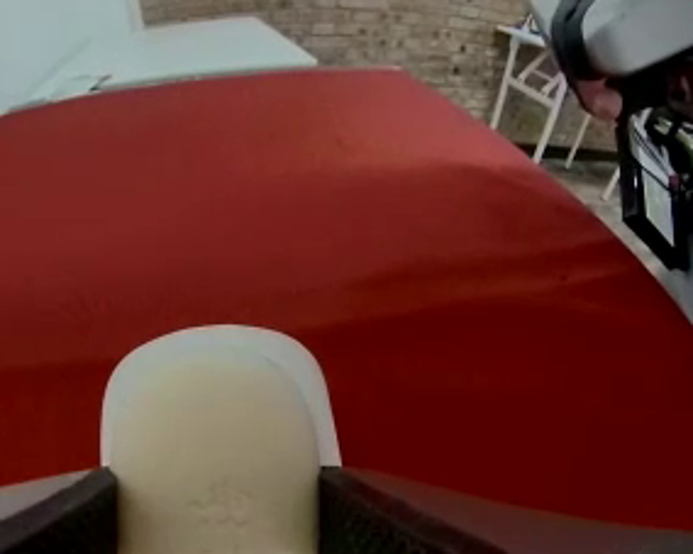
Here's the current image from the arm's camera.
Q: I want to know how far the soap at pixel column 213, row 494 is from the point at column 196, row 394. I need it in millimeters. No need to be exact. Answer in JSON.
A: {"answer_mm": 24}
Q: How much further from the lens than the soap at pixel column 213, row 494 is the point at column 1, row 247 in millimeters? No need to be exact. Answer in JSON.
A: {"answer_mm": 157}
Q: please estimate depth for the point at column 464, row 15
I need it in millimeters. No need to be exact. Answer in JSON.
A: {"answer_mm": 1804}
